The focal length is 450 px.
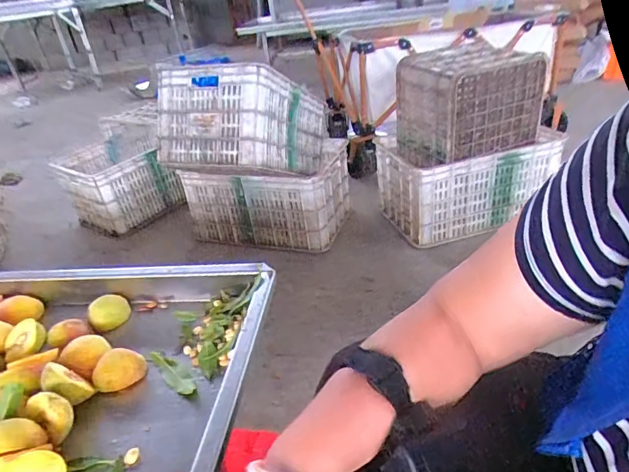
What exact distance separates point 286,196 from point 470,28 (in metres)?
1.072

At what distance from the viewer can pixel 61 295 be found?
2.344 ft

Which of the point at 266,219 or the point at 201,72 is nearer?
the point at 201,72

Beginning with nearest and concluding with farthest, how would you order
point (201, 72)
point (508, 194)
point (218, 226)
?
point (201, 72)
point (508, 194)
point (218, 226)

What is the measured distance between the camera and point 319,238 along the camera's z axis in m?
1.514

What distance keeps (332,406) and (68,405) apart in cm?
32.4

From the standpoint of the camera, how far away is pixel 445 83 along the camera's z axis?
1.293m

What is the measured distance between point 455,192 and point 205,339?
1038mm

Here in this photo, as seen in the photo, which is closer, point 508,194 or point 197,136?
point 197,136

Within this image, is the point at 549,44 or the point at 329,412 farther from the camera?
the point at 549,44

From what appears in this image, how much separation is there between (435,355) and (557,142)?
1.351 metres

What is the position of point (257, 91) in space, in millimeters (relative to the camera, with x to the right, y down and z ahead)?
(-154, -388, 1203)

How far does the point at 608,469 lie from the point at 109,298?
0.633m

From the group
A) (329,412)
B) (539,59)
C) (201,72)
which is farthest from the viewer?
(539,59)

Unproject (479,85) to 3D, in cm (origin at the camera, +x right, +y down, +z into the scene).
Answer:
(46.8, -42.5, 127.3)

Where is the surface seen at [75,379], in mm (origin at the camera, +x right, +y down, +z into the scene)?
(-282, 169, 531)

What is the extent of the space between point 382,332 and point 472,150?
1111 mm

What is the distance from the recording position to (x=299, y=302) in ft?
4.410

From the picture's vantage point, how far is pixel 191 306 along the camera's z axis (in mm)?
684

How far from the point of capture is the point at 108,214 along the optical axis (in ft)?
5.646

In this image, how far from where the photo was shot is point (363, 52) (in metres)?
1.740

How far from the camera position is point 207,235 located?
5.879 ft

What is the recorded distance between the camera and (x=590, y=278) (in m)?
0.267
